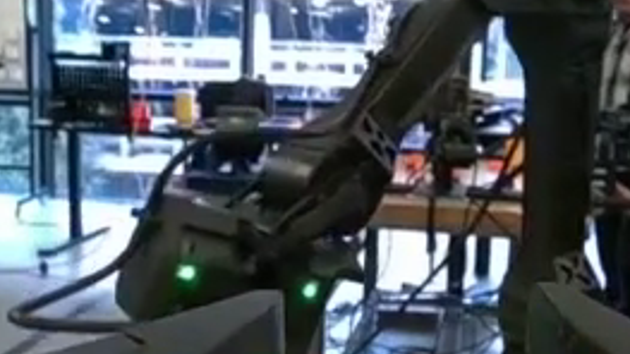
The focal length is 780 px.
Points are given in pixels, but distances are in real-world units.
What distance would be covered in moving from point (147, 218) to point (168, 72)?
14.348 ft

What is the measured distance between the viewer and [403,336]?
3.00 metres

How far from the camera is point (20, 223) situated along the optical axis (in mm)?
4864

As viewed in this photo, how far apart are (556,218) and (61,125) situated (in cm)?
403.8

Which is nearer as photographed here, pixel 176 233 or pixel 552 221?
pixel 176 233

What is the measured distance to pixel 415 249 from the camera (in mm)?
3345

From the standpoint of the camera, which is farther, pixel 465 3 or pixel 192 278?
pixel 465 3

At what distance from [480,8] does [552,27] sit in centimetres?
7.1

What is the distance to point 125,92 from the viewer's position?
426.6cm

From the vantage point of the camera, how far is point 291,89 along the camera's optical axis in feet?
15.27

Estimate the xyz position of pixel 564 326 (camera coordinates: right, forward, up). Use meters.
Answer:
(0.029, 0.089, -0.017)

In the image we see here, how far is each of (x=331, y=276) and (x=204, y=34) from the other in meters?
4.37

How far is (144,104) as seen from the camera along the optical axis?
4.32 metres

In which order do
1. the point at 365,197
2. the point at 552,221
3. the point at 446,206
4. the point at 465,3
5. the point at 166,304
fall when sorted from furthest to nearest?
the point at 446,206
the point at 552,221
the point at 465,3
the point at 365,197
the point at 166,304

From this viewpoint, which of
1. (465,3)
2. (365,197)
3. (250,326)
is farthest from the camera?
(465,3)

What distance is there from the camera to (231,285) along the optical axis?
0.46m

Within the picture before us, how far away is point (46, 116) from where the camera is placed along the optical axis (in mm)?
4348

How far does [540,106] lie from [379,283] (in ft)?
9.03

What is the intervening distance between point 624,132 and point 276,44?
2684 mm

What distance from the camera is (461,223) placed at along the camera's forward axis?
1857 mm

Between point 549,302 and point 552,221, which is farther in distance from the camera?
point 552,221

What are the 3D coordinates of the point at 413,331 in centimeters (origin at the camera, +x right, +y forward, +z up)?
(39.0, 305.6, -61.2)

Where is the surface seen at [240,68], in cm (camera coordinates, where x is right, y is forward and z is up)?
(-44.3, 469.9, 65.5)
